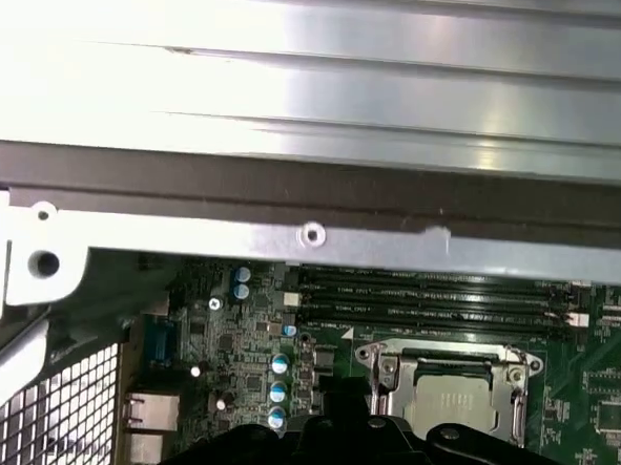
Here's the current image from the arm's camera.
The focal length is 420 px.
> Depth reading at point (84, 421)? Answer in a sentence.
Along the camera's viewing axis, point (84, 421) is 16.2 cm out.
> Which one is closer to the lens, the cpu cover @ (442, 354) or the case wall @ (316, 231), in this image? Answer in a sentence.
Weighing the cpu cover @ (442, 354) against the case wall @ (316, 231) for camera distance, the nearer is the case wall.
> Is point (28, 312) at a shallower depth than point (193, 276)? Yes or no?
yes
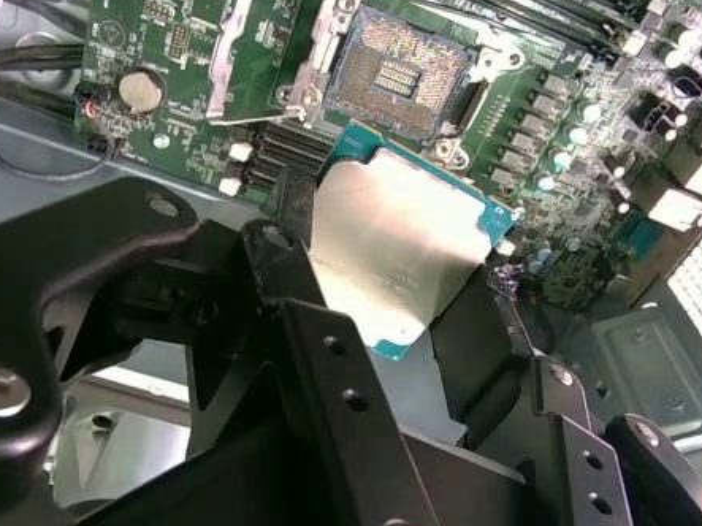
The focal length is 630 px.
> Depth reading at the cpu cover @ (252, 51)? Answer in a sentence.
Along the camera's viewing axis, the cpu cover @ (252, 51) is 29.6 cm out.
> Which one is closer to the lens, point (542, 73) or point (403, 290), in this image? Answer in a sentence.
Weighing point (542, 73) against point (403, 290) for camera distance, the nearer is point (403, 290).
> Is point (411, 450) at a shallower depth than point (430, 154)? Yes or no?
yes
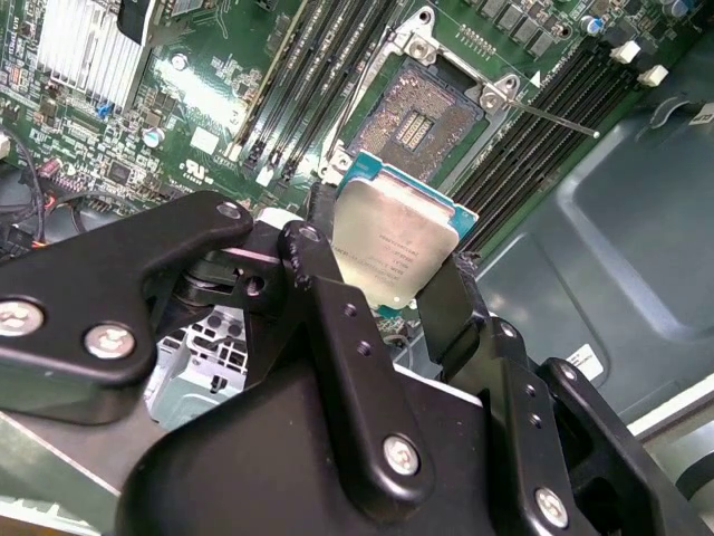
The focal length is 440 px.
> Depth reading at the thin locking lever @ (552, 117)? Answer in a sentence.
Along the camera's viewing axis, the thin locking lever @ (552, 117) is 23.1 cm out.
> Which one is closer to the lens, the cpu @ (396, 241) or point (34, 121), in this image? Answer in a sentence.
Weighing the cpu @ (396, 241) against point (34, 121) for camera distance, the nearer is the cpu @ (396, 241).
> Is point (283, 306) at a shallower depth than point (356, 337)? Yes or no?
no
